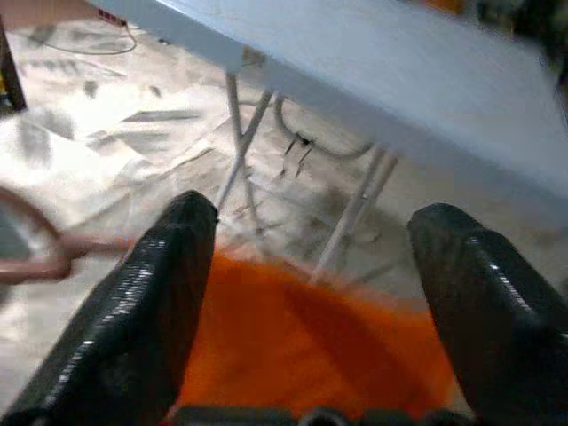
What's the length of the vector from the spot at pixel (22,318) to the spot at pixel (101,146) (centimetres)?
64.7
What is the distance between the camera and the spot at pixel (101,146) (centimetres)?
127.0
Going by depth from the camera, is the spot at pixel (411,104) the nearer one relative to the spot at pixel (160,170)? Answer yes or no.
yes
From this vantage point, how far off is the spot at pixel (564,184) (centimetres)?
34.9
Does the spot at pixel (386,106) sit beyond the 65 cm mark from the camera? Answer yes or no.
no
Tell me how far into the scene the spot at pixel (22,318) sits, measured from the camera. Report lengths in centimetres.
83.1
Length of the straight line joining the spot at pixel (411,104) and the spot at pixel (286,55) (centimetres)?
14.9
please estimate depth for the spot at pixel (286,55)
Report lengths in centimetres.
40.1
